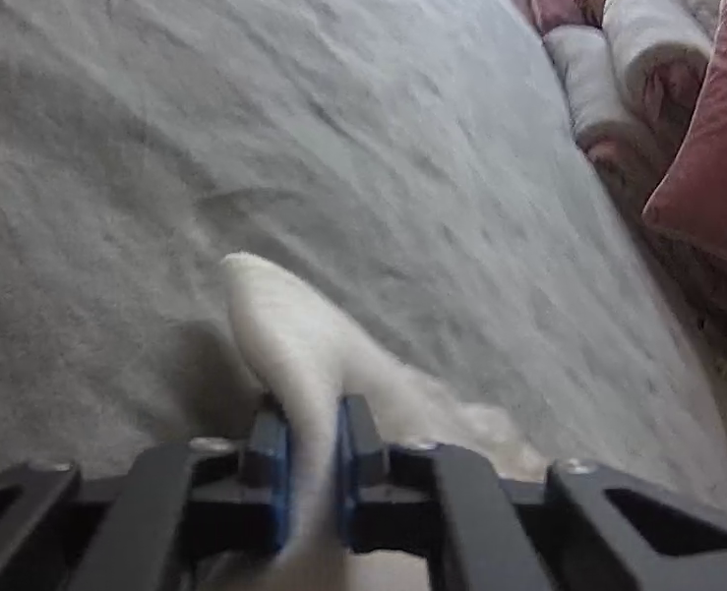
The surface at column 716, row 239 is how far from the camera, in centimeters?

94.2 centimeters

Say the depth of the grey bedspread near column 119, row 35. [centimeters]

22.7 centimeters

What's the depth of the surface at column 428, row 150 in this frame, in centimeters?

44.0 centimeters

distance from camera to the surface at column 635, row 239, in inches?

40.7 inches

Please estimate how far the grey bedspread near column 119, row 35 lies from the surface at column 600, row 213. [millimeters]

771 millimeters

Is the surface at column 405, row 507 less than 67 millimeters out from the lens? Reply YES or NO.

NO

